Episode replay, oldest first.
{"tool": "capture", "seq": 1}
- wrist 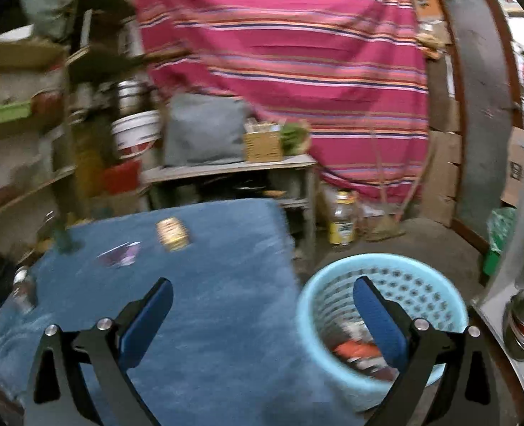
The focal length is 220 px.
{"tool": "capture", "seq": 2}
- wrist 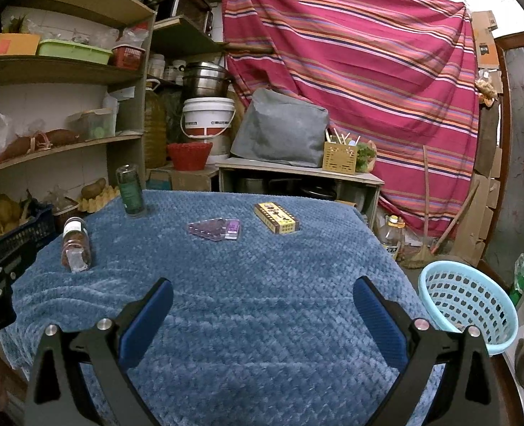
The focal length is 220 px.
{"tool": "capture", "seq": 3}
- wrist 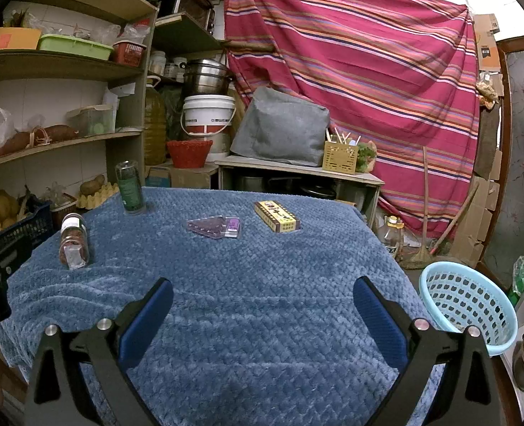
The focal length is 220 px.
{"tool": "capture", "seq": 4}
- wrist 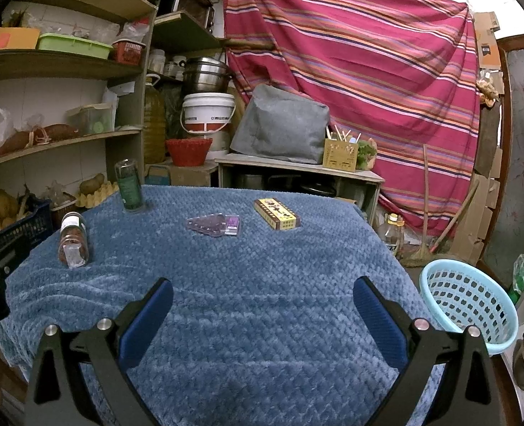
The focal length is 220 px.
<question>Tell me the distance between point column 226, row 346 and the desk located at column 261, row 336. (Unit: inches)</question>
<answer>Looks like 1.5in.</answer>
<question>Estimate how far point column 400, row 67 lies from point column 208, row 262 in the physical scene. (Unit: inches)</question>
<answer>roughly 56.7in</answer>
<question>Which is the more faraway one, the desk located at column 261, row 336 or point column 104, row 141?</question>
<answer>Point column 104, row 141 is further.</answer>
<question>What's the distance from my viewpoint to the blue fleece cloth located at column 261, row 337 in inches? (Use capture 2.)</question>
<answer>I'd estimate 8.1in.</answer>
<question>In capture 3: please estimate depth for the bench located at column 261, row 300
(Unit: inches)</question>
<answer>That's 9.9in.</answer>
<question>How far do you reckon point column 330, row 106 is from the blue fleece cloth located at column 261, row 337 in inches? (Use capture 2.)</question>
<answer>Straight line: 49.3in.</answer>
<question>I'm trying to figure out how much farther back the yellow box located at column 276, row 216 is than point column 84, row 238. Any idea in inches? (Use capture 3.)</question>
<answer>I'd say 7.1in.</answer>
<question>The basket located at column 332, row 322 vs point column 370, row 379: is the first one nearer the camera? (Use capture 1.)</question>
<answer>no</answer>
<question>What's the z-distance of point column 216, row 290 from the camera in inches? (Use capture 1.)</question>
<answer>Somewhere near 12.1in.</answer>
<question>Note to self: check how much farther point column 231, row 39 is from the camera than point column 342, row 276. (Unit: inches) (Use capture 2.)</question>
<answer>30.3in, approximately.</answer>
